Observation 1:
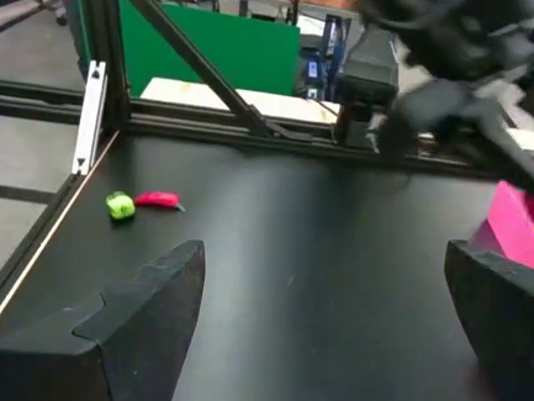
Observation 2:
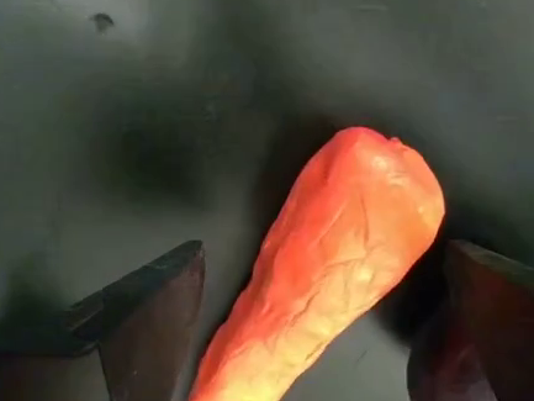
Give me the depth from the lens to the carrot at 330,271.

~4.1 inches.

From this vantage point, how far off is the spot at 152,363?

~3.1 inches.

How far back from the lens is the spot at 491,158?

~5.1 inches.

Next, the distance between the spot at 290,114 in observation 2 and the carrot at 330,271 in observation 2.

~1.9 inches.

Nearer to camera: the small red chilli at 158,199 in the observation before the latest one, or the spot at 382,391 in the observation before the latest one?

The spot at 382,391 in the observation before the latest one.

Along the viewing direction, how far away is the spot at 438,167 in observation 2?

~5.1 inches.

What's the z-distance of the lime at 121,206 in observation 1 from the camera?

~18.4 inches.

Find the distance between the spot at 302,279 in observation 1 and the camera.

~17.3 inches.

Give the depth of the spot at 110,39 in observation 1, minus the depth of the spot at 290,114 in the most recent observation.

15.8 inches.

